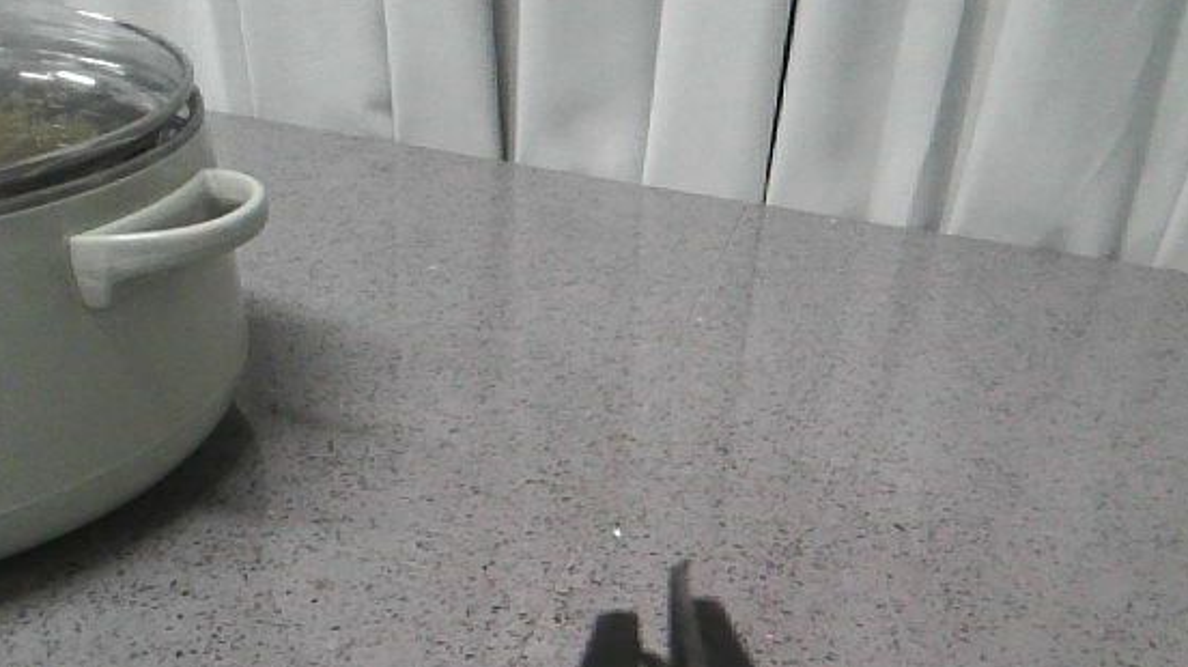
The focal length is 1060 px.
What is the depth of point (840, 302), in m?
0.626
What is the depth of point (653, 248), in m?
0.672
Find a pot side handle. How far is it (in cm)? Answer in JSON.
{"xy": [121, 250], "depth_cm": 33.2}
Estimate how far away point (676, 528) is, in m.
0.426
